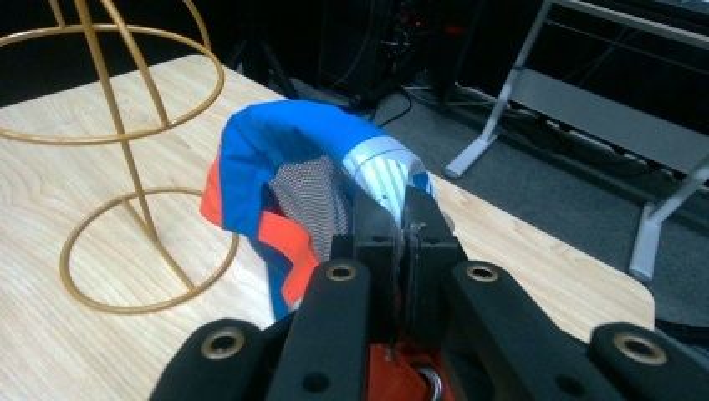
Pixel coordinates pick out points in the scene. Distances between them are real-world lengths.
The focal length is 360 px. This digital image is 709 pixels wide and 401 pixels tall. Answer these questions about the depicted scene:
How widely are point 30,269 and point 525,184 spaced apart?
5.307 ft

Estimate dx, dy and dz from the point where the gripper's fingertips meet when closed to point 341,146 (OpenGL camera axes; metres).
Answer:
(-0.013, 0.026, -0.006)

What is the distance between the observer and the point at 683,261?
1337 millimetres

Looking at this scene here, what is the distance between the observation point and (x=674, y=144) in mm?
1315

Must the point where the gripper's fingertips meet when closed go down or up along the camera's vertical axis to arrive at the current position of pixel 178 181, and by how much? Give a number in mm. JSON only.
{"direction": "up", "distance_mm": 32}

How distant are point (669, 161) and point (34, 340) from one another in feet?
5.96

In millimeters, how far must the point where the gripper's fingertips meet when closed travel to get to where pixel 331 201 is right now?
27

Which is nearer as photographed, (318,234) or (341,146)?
(341,146)

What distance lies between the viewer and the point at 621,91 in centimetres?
152.7

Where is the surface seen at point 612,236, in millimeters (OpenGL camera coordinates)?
(1005, -136, -1393)

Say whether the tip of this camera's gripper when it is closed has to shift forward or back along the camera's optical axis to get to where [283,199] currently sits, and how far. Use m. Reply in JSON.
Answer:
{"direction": "forward", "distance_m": 0.043}

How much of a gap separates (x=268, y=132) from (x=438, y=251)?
0.284ft

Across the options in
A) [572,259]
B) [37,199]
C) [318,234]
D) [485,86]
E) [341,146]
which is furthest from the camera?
[485,86]

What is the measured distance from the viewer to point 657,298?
1191 mm

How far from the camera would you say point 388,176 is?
0.11 meters

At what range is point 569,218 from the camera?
143.2cm

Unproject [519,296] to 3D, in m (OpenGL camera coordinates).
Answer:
(0.030, -0.017, -0.065)

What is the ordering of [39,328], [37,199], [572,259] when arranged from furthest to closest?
1. [572,259]
2. [37,199]
3. [39,328]

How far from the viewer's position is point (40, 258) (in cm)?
33.5

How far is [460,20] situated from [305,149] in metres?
1.66

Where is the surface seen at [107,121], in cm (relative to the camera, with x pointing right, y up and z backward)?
(-34.0, 11.2, -49.9)

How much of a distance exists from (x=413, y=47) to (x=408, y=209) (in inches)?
78.54

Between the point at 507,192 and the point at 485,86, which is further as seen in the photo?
the point at 485,86

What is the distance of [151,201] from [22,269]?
0.12 m

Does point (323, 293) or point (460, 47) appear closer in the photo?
point (323, 293)

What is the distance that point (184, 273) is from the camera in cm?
34.5

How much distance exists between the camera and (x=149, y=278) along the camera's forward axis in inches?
13.26
